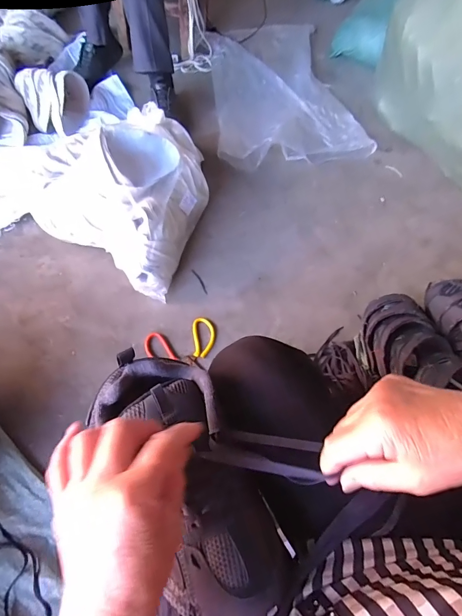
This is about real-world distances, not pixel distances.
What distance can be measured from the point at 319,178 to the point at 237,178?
0.887ft

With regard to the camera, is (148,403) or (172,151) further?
(172,151)

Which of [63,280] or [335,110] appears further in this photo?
[335,110]

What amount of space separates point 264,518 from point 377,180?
3.767 ft

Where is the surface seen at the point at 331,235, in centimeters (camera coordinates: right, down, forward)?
(29.9, -21.6, 103.5)

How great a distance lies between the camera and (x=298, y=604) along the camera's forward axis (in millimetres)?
292

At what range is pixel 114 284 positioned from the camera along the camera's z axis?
0.90m

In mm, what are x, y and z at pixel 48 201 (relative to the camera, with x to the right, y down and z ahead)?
(-460, -269, 881)

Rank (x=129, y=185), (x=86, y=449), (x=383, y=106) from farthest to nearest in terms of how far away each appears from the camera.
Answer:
1. (x=383, y=106)
2. (x=129, y=185)
3. (x=86, y=449)

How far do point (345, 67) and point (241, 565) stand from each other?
1778 millimetres

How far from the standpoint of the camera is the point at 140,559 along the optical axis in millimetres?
205

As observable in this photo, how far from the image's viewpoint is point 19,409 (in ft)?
2.47

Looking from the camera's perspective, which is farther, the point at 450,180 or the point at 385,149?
the point at 385,149

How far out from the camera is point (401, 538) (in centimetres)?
31.7

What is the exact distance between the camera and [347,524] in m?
0.33

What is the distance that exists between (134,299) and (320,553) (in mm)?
698

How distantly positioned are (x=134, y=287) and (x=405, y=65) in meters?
1.02

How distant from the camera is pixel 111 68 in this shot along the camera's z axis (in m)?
1.34

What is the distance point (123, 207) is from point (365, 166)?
0.84 m

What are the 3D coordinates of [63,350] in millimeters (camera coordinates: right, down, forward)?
(-390, 99, 813)

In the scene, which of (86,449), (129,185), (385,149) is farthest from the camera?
(385,149)

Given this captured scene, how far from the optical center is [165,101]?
1.16m

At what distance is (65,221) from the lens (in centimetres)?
86.7
